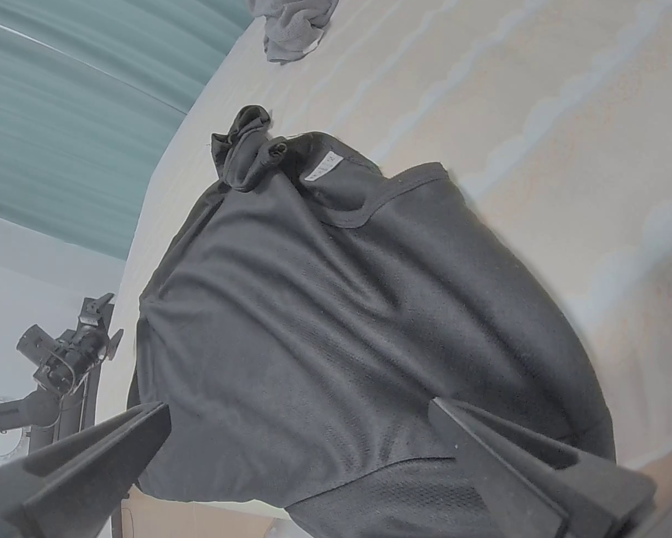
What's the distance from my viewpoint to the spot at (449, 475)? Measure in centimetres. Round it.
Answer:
10
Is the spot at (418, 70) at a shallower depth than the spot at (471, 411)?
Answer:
no
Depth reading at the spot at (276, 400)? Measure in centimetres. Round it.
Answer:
19
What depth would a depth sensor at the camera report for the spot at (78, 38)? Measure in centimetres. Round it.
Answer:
84
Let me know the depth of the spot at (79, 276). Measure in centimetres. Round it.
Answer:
184
